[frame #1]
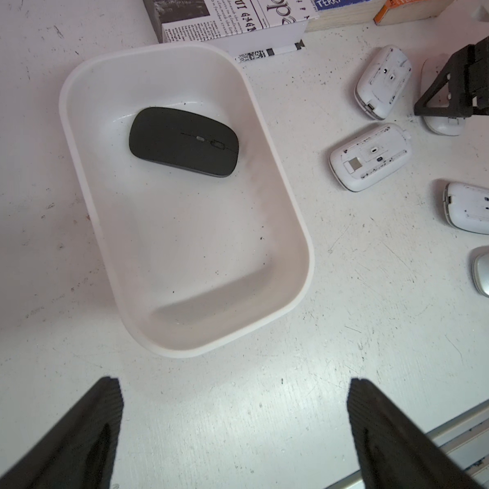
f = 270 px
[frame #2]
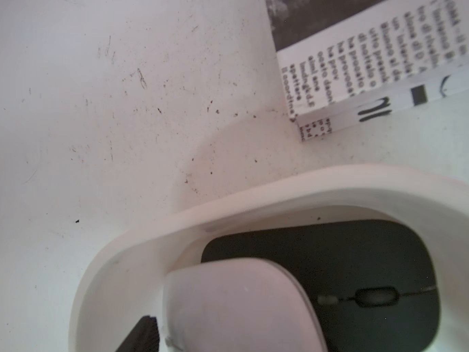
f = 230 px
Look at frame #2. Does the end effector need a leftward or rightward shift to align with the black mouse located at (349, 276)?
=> Right.
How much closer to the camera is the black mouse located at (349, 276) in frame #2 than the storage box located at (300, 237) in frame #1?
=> 15.9 centimeters.
